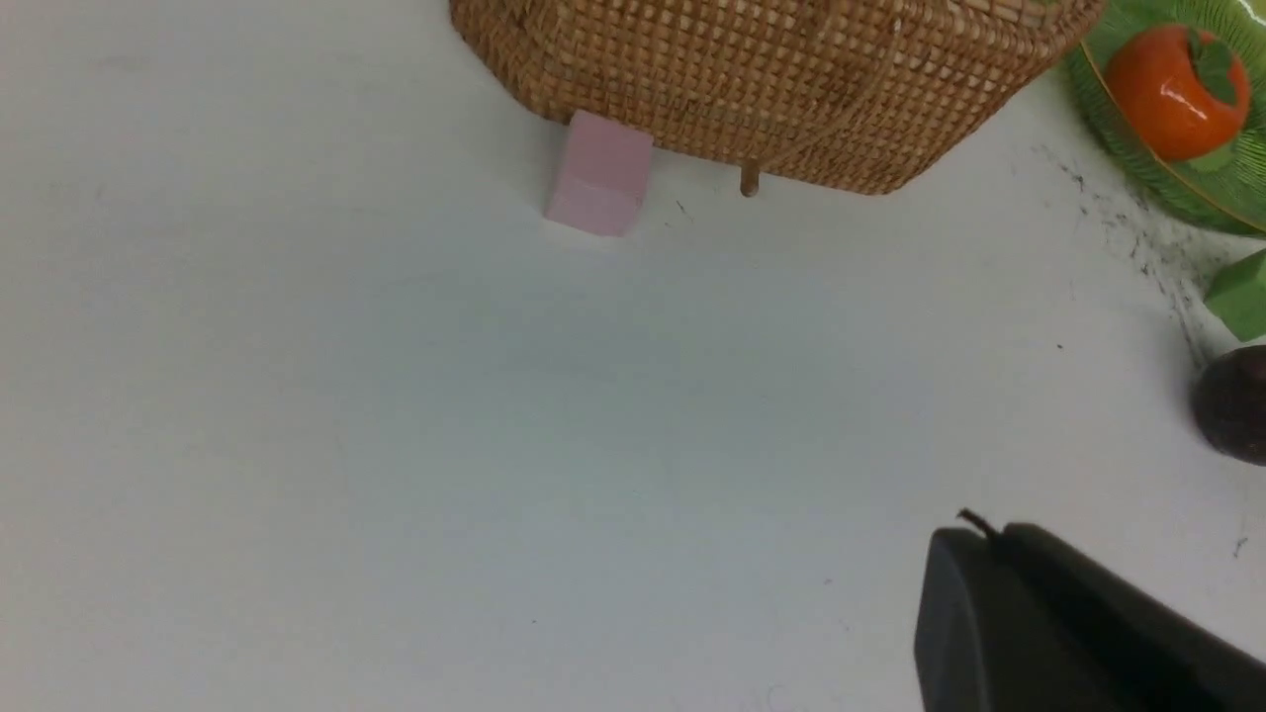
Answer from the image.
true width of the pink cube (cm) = 3.6
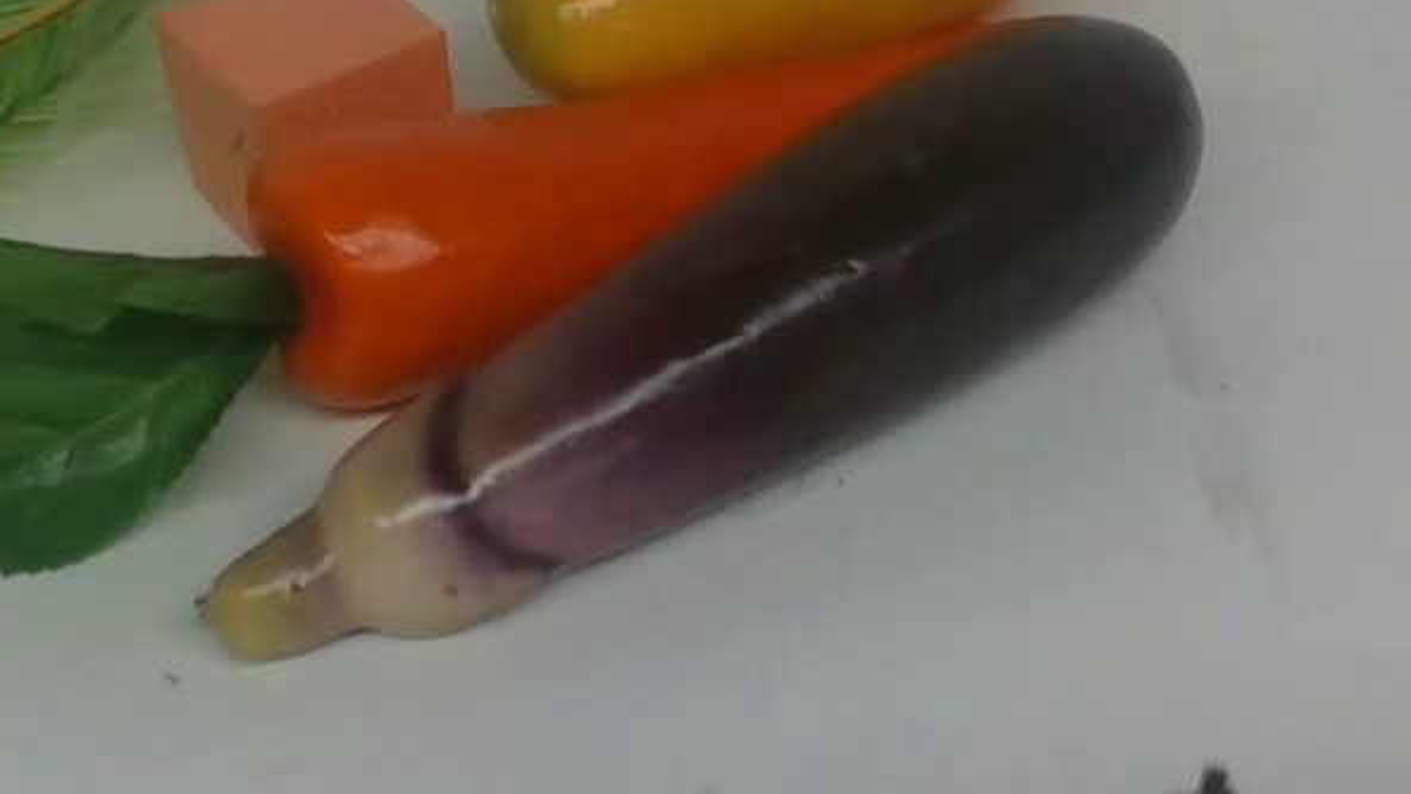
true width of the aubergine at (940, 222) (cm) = 3.6
